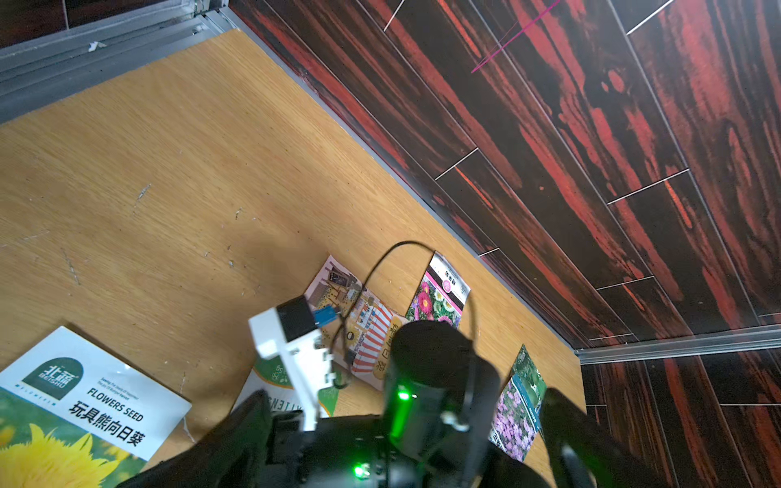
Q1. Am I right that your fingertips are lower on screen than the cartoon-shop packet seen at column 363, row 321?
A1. Yes.

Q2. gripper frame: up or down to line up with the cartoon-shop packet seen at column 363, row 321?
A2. You'd move down.

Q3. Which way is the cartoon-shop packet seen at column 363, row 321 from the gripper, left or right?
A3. Hmm, left.

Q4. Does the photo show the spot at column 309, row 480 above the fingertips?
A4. No.

